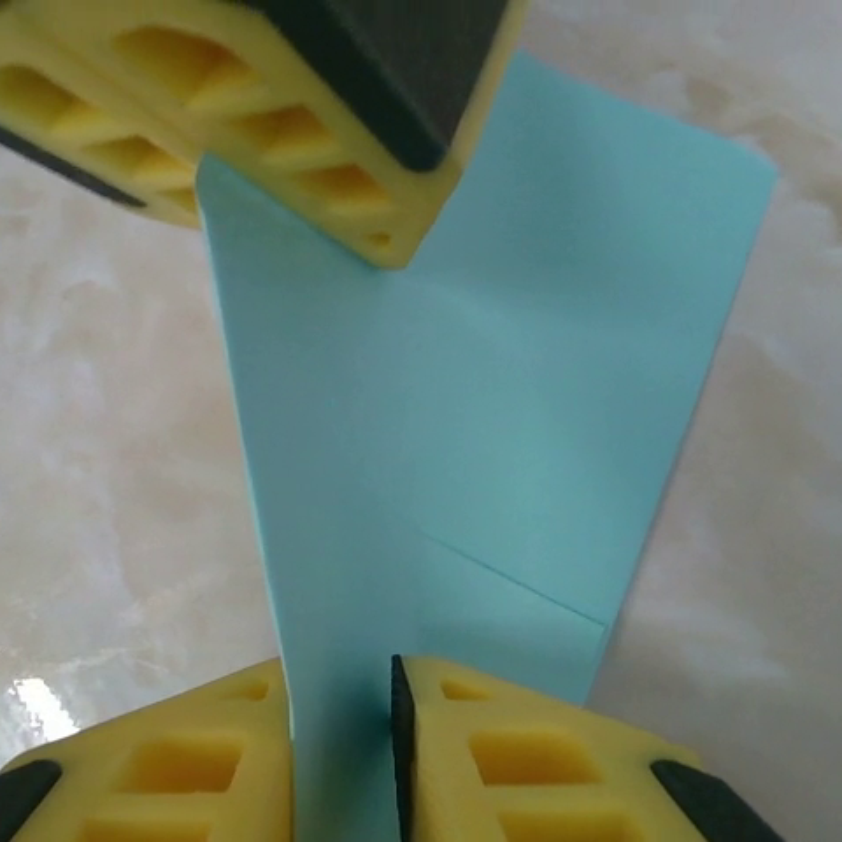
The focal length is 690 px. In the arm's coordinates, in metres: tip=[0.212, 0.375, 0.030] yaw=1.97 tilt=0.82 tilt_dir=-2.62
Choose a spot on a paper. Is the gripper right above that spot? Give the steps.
Paper: at (463, 420)
Spot straight below the gripper: (357, 689)
Gap right in the picture ~ 0.017 m
Gap up in the picture ~ 0.044 m
Picture right, in the arm's axes = (cos(yaw), sin(yaw)) = (cos(1.97), sin(1.97)) = (-0.389, 0.921)
Picture up, in the arm's axes = (-sin(yaw), cos(yaw)) = (-0.921, -0.389)
Move = gap right * picture right + gap up * picture up = 0.017 * (-0.389, 0.921) + 0.044 * (-0.921, -0.389) = (-0.047, -0.001) m
Target = tip + move = (0.212, 0.375) + (-0.047, -0.001) = (0.165, 0.374) m
Distance to move = sqrt((-0.047)**2 + (-0.001)**2) = 0.047 m
Lined up (within 0.02 m)? 0.047 >= 0.02, so no
